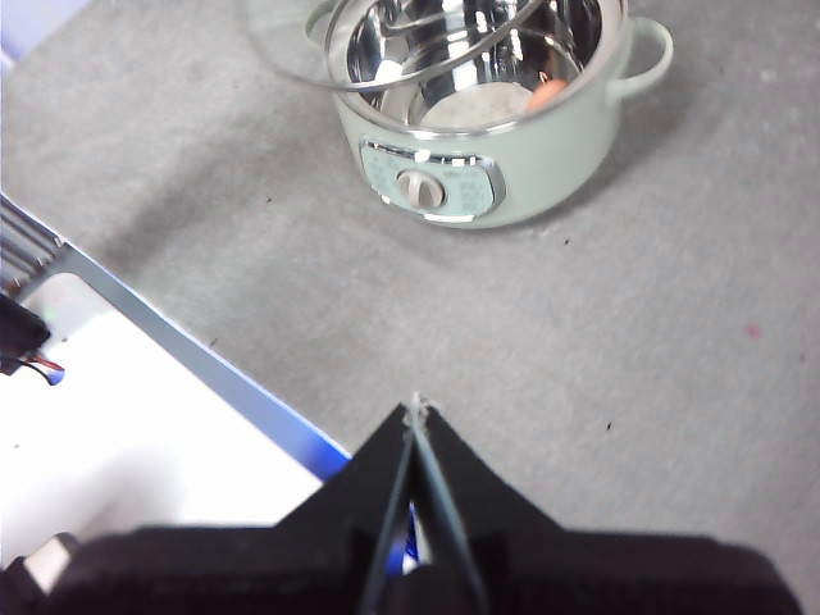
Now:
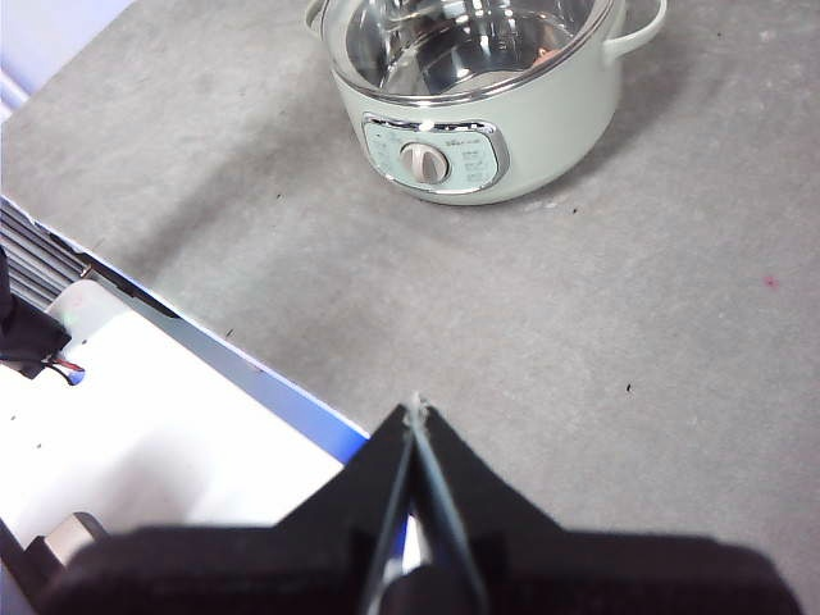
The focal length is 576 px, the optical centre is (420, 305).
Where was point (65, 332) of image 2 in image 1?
[45, 328]
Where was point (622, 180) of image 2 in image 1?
[615, 213]
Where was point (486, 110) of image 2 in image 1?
[485, 146]
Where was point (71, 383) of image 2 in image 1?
[50, 383]
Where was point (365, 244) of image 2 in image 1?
[356, 258]
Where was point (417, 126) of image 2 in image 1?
[414, 153]
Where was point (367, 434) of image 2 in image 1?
[349, 453]
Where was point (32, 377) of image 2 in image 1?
[10, 374]
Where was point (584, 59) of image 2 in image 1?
[587, 100]
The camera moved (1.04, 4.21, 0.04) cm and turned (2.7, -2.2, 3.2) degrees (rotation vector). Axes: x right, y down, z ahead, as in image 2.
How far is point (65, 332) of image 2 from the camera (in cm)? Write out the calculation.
In image 1: (45, 328)
Lens distortion: small
Corrected for the turn = (45, 328) rotated by (-2.7, 2.2, -3.2) degrees = (77, 374)
Parallax in y = 374 - 332 = 42 px
Pixels from centre = 374 - 305 = 69 px
Depth = (focal length * move down - pixels from centre * move ahead) / parallax = (576 * 4.21 - 69 * 0.04) / 42 = (2424.96 - 2.76) / 42 = 2422.2 / 42 = 57.7 cm
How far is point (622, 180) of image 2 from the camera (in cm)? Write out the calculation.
In image 1: (615, 213)
Lens distortion: small
Corrected for the turn = (615, 213) rotated by (-2.7, 2.2, -3.2) degrees = (634, 228)
Parallax in y = 228 - 180 = 48 px
Pixels from centre = 228 - 305 = -77 px
Depth = (focal length * move down - pixels from centre * move ahead) / parallax = (576 * 4.21 - (-77) * 0.04) / 48 = (2424.96 - (-3.08)) / 48 = 2428.04 / 48 = 50.6 cm
